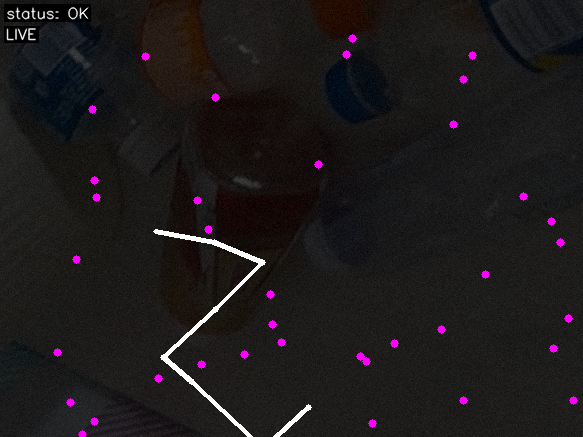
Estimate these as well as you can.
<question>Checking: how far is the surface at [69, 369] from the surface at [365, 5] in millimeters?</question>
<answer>Straight-line distance, the surface at [69, 369] to the surface at [365, 5]: 526 mm.</answer>
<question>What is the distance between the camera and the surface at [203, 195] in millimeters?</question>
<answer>Seen from the camera, the surface at [203, 195] lies at a depth of 391 mm.</answer>
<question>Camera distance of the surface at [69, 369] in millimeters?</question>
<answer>The surface at [69, 369] lies at roughly 751 mm from the camera.</answer>
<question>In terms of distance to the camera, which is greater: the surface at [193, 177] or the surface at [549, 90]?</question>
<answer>Of the surface at [193, 177] and the surface at [549, 90], the more remote from the camera is the surface at [193, 177].</answer>
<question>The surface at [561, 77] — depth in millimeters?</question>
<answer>From the lens, the surface at [561, 77] is about 309 mm away.</answer>
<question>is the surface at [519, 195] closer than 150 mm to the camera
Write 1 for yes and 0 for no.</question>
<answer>0</answer>
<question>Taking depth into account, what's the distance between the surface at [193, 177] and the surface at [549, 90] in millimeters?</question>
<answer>The surface at [193, 177] and the surface at [549, 90] sit about 176 mm from each other.</answer>
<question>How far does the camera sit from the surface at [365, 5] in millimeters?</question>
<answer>The camera's distance to the surface at [365, 5] comes out to 340 mm.</answer>
